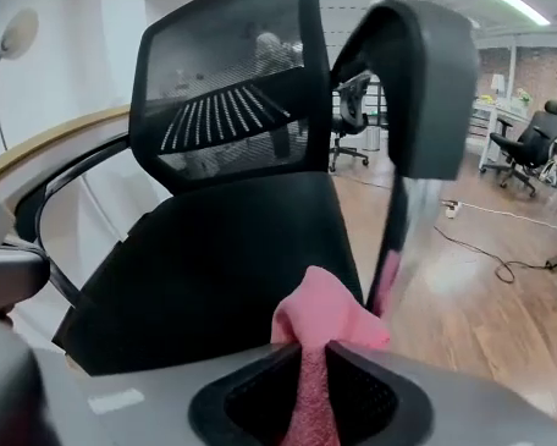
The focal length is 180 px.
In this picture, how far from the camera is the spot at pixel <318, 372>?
8.5 cm
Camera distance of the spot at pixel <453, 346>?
32.9 cm
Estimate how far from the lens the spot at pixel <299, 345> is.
9.2 cm
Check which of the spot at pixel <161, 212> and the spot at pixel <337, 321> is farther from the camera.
the spot at pixel <161, 212>
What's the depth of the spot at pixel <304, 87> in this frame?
30.7 cm
